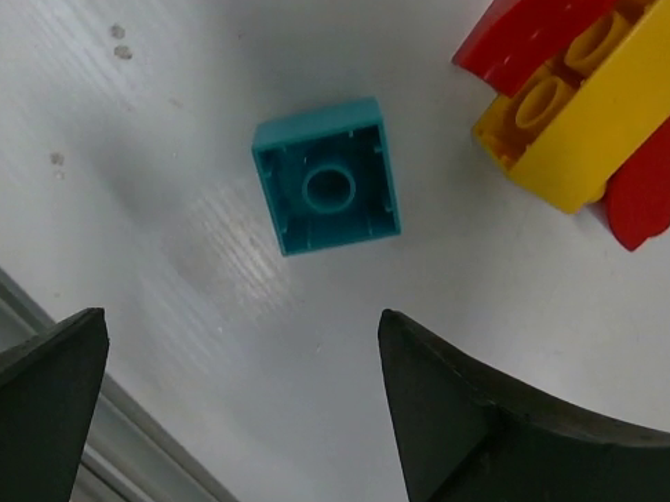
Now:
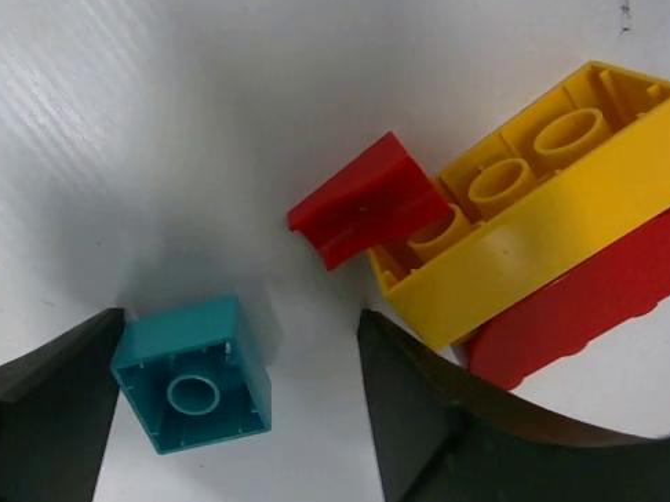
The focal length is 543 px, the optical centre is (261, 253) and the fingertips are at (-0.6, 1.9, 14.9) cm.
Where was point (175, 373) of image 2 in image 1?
[313, 165]
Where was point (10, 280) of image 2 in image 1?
[144, 74]
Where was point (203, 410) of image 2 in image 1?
[336, 207]
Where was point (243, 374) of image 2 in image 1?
[386, 166]
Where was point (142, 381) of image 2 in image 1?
[277, 172]
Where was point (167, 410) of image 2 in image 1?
[297, 211]
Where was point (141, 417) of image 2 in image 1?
[272, 210]
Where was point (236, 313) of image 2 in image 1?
[379, 113]
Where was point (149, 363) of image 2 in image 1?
[292, 147]
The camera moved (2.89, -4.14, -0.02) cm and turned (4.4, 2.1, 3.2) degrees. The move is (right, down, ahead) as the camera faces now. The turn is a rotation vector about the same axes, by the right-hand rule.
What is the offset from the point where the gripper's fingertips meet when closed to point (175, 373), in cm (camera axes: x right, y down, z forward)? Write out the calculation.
Match in image 1: (313, 165)
Lens distortion: small
With the camera's turn undone = (313, 165) rotated by (-4.4, -2.1, -3.2) degrees = (289, 205)
Disparity in y = 205 - 373 = -168 px
Pixels from centre = 205 - 253 = -48 px
Depth = (focal length · move down - pixels from centre · move ahead) / disparity = (543 · (-4.14) - (-48) · (-0.02)) / (-168) = (-2248.02 - 0.96) / (-168) = -2248.98 / (-168) = 13.4 cm
Right of the camera = (x - centre x) · depth / focal length = (175 - 261) · 13.4 / 543 = -2.1 cm
Down from the camera = (y - centre y) · depth / focal length = (373 - 253) · 13.4 / 543 = 3.0 cm
Offset = (right, down, depth) - fingertips = (-2.1, 3.0, 13.4) - (-0.6, 1.9, 14.9) = (-1.5, 1.1, -1.5) cm
Between the fingers? yes
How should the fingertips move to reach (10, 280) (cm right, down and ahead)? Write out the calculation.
Match in image 1: (144, 74)
Lens distortion: small
With the camera's turn undone = (144, 74) rotated by (-4.4, -2.1, -3.2) degrees = (117, 125)
Disparity in y = 125 - 280 = -155 px
Pixels from centre = 125 - 253 = -128 px
Depth = (focal length · move down - pixels from centre · move ahead) / disparity = (543 · (-4.14) - (-128) · (-0.02)) / (-155) = (-2248.02 - 2.56) / (-155) = -2250.58 / (-155) = 14.5 cm
Right of the camera = (x - centre x) · depth / focal length = (10 - 261) · 14.5 / 543 = -6.7 cm
Down from the camera = (y - centre y) · depth / focal length = (280 - 253) · 14.5 / 543 = 0.7 cm
Offset = (right, down, depth) - fingertips = (-6.7, 0.7, 14.5) - (-0.6, 1.9, 14.9) = (-6.1, -1.2, -0.4) cm
Between the fingers? no
